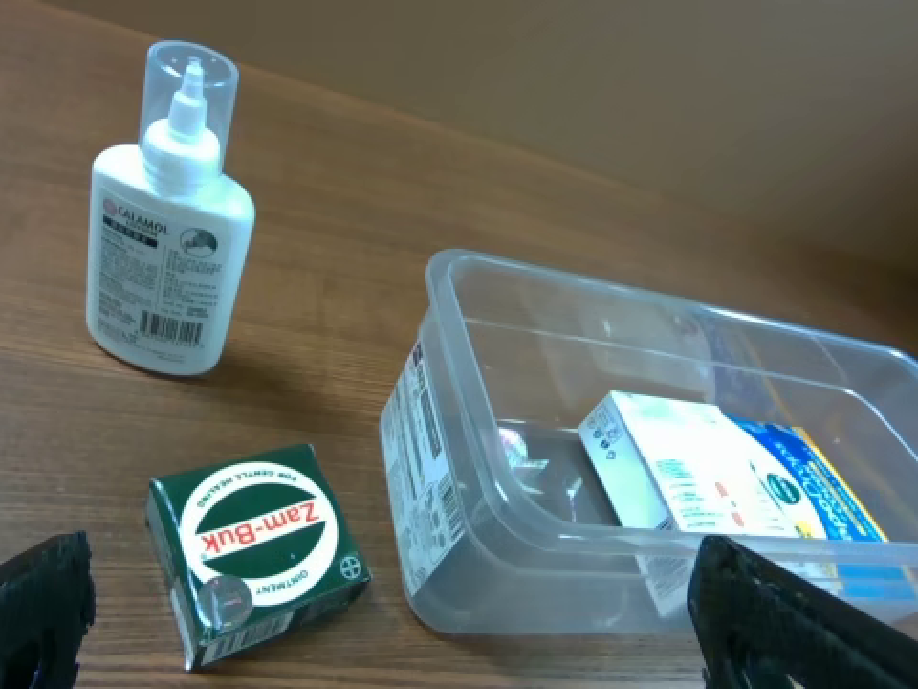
What advance is still needed to bring the fingertips level with the box at (264,567)? Report lengths in cm. 8.5 centimeters
How far above or below the gripper's pointing line is the box at (264,567) in the wrist camera image? Report lengths in cm. 8.8 centimeters down
How far is it from the fingertips to the bottle at (171,211)? Report lengths in cm. 17.4 centimeters
Am I, at my fingertips, closer than 10 centimeters to the container at (540,337)? Yes or no? no
What lateral offset do the fingertips have to make up to be aligned with the box at (264,567)? Report lengths in cm. 4.4 centimeters to the left
